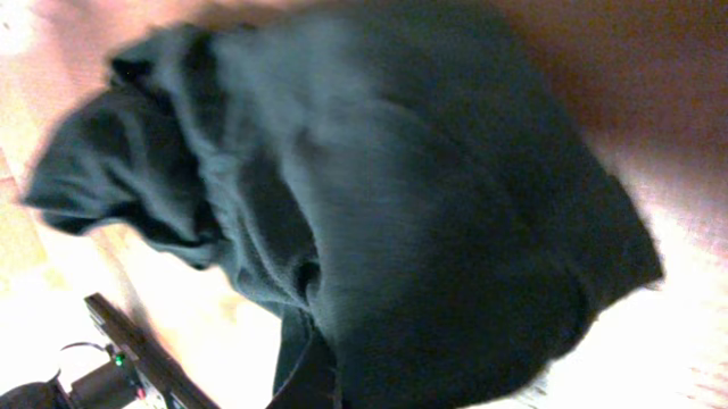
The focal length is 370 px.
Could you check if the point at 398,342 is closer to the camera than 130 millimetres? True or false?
True.

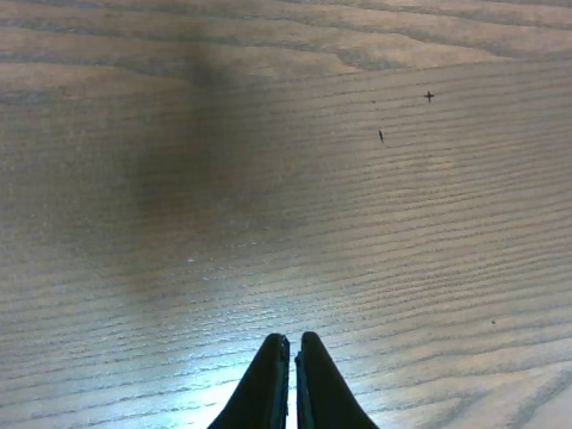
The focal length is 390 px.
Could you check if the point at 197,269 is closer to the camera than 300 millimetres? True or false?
True.

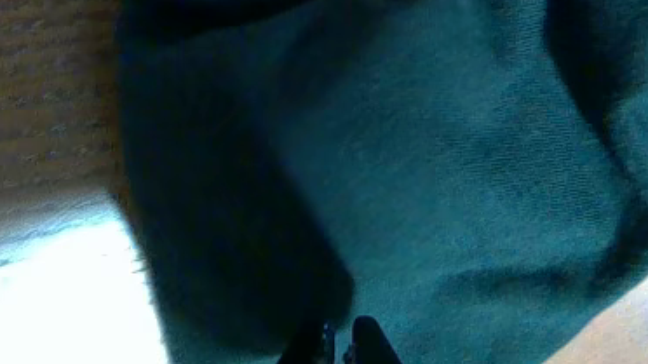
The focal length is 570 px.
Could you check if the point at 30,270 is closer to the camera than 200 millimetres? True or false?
True.

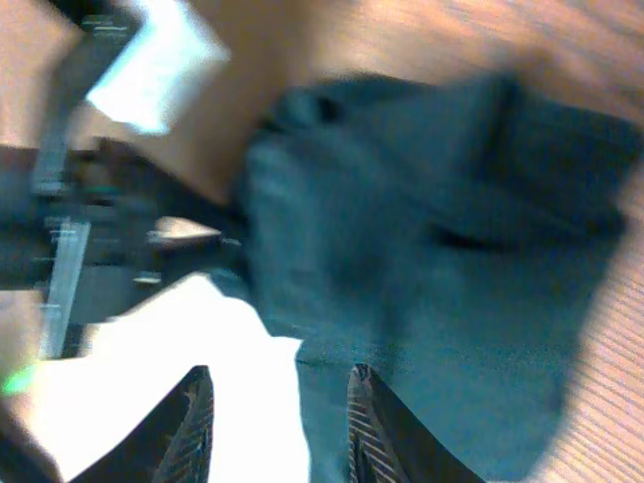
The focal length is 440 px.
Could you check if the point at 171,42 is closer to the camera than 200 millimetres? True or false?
True.

